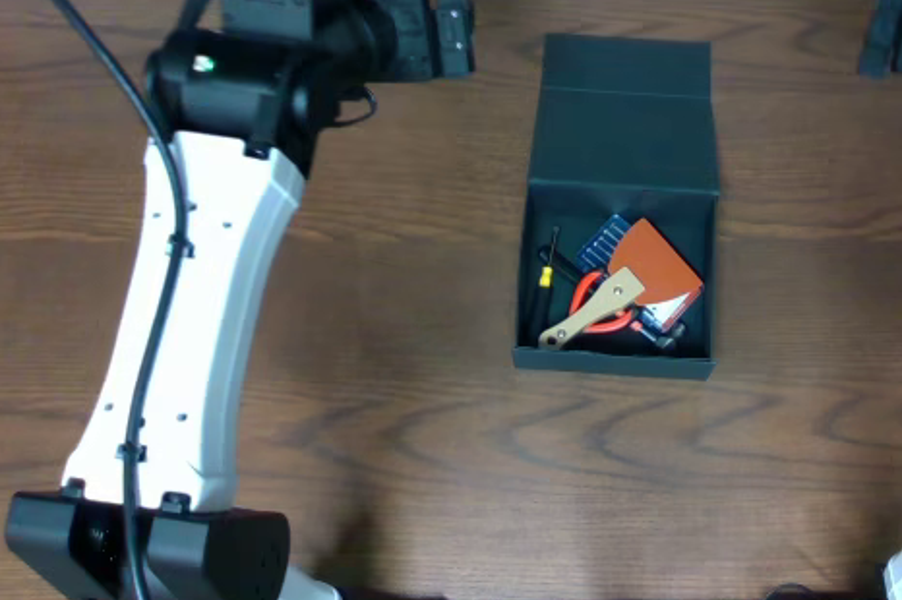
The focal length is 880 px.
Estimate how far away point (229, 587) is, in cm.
42.3
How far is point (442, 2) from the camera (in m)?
0.606
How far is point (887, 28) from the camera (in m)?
0.672
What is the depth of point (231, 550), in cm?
41.9
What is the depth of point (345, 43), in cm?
53.0
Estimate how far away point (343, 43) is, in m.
0.528
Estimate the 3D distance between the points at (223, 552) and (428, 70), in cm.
33.9
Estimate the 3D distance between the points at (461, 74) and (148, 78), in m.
0.221
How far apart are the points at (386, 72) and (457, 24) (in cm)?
6.0
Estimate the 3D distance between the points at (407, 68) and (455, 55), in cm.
3.5
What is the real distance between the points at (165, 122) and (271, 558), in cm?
23.4
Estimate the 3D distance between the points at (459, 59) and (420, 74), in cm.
3.0
